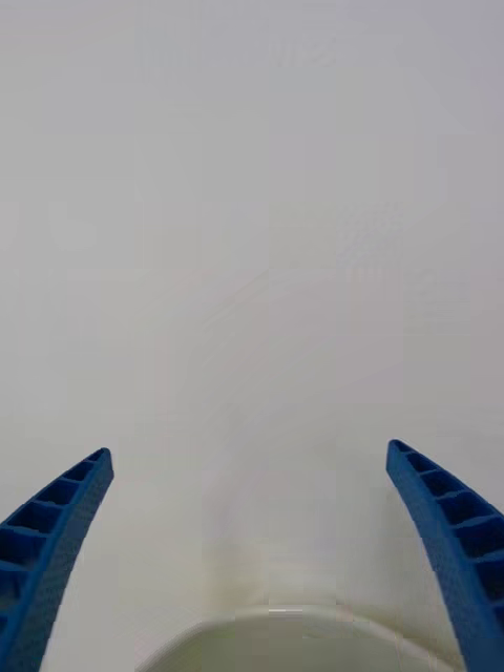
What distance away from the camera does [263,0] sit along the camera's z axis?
244 millimetres
